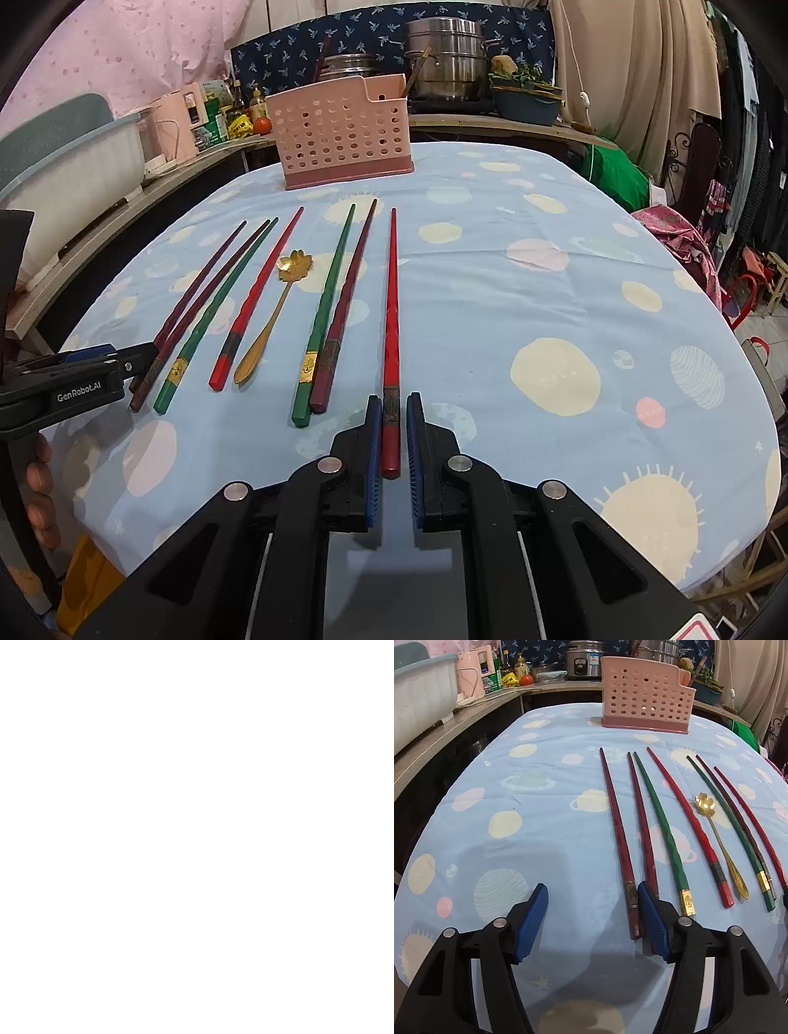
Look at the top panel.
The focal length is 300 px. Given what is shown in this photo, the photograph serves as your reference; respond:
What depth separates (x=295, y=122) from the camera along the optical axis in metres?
0.317

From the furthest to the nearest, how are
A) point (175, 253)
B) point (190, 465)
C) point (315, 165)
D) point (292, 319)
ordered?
point (315, 165), point (175, 253), point (292, 319), point (190, 465)

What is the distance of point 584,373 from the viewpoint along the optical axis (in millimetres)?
130

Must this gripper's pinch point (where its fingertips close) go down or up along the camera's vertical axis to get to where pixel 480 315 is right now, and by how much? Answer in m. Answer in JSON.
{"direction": "up", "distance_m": 0.045}

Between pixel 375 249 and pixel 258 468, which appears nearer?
pixel 258 468

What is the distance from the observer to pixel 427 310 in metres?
0.172

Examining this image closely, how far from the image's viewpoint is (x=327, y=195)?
1.083 feet

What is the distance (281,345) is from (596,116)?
4.843 feet

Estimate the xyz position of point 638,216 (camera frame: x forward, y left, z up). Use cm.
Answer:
(72.0, -80.4, 37.8)

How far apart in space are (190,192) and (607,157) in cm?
127.4

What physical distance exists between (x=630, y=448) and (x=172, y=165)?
91.9cm

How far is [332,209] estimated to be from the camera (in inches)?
11.62

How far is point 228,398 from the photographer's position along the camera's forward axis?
14.0 cm

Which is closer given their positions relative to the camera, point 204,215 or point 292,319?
point 292,319

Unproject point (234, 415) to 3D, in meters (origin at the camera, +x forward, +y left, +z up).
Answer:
(0.133, 0.081, -0.042)

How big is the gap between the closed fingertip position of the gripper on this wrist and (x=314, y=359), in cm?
5.1

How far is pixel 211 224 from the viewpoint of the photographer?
0.333m

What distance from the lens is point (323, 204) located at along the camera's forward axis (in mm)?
312

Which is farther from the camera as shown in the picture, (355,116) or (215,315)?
(355,116)

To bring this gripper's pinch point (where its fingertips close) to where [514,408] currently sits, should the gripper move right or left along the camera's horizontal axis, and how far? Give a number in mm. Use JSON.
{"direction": "right", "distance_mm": 51}

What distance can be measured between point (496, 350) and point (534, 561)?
0.356 ft

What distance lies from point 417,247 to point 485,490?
0.189 meters

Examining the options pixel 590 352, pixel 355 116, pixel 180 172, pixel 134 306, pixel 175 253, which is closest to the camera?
pixel 590 352

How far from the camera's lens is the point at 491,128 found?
0.685m

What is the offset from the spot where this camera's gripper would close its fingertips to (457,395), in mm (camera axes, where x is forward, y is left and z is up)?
(2, -26, 8)

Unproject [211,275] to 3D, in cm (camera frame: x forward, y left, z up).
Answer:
(23.5, 16.6, 4.9)

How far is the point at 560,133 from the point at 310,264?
0.825 meters
